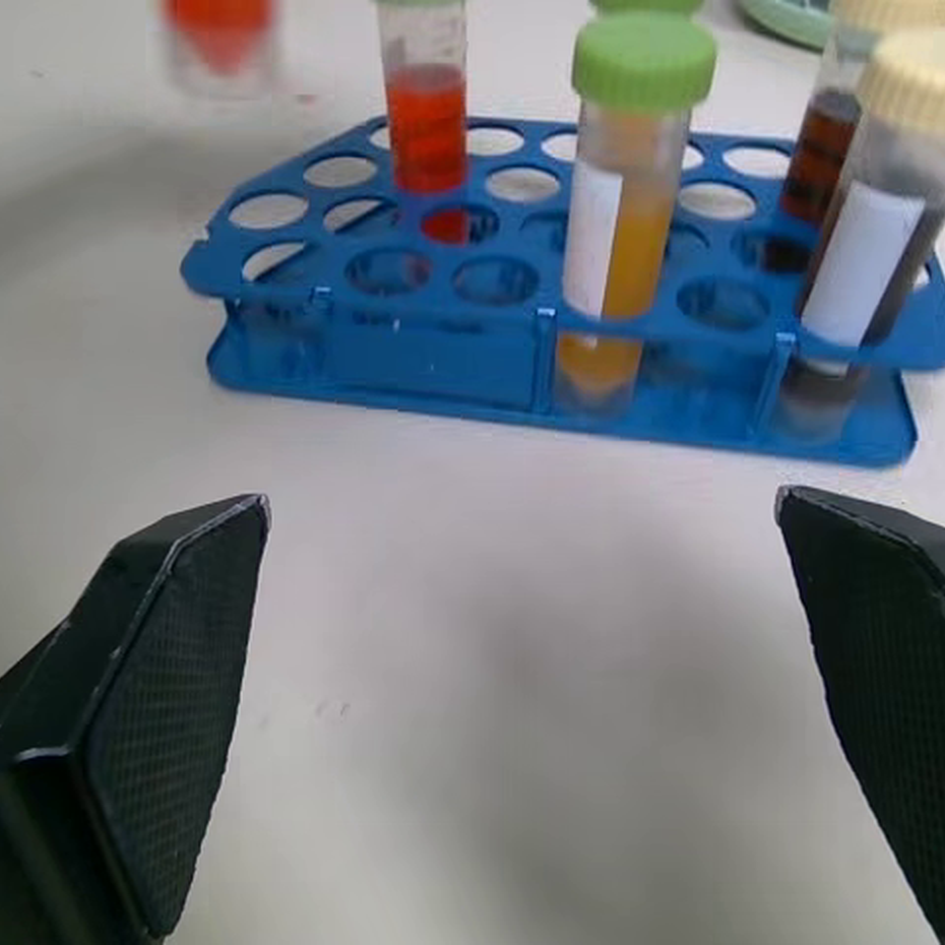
Pretend the robot grabs the white label located at (879, 221) and brings it to the green cap located at (642, 60). Does the gripper carry it left or right in the frame? Format: JSON -> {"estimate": "left"}
Compared to the white label located at (879, 221), is the green cap located at (642, 60) down or up on screen? Format: JSON -> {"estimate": "up"}
The white label located at (879, 221) wider than 0.8 centimetres? Format: JSON -> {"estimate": true}
